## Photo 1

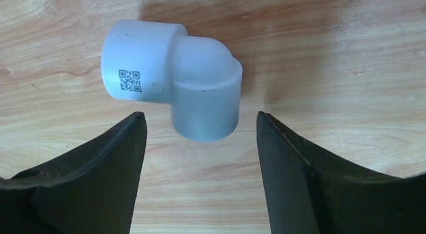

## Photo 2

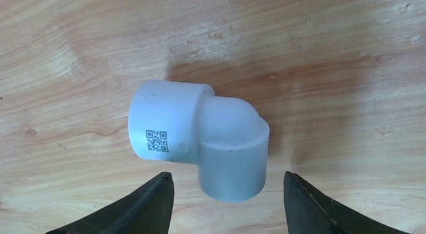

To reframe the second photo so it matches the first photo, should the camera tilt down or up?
down

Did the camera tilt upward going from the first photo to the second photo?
yes

